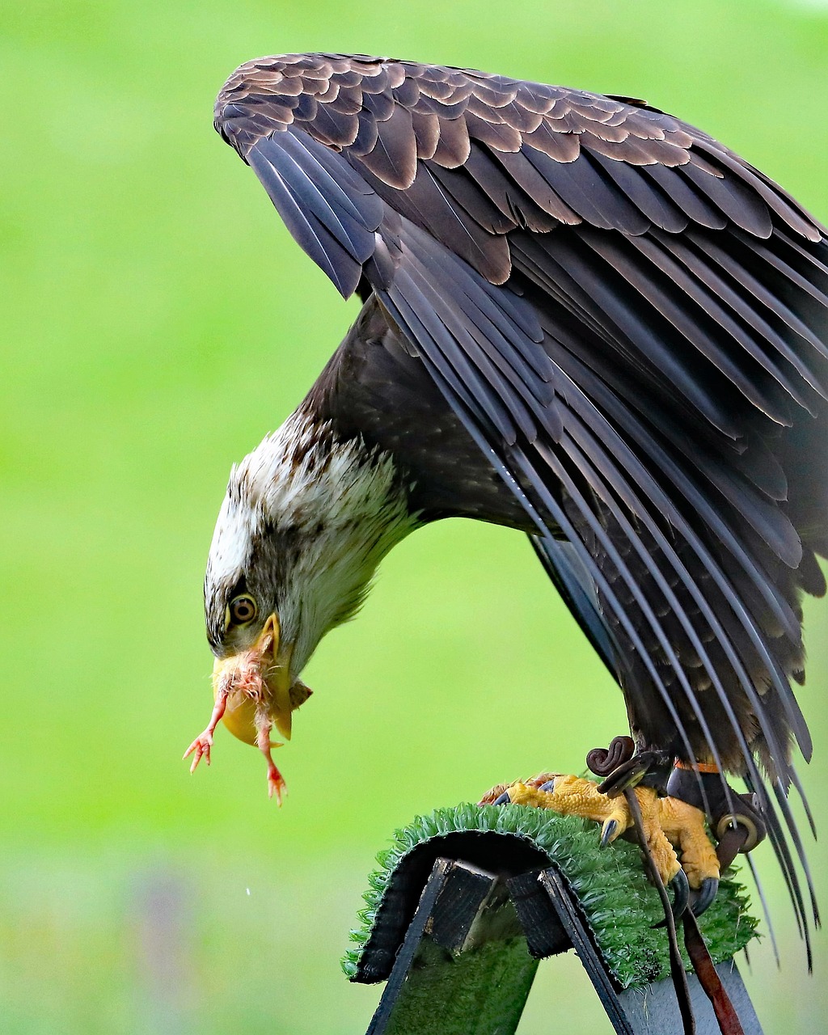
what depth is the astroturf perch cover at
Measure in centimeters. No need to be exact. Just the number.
90

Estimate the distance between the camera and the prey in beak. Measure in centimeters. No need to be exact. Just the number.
111

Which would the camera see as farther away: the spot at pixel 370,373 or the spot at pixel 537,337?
spot at pixel 370,373

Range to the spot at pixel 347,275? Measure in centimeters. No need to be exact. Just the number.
91

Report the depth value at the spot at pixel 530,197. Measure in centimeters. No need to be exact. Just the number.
94

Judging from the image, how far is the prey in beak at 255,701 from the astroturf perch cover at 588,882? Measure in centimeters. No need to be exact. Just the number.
29

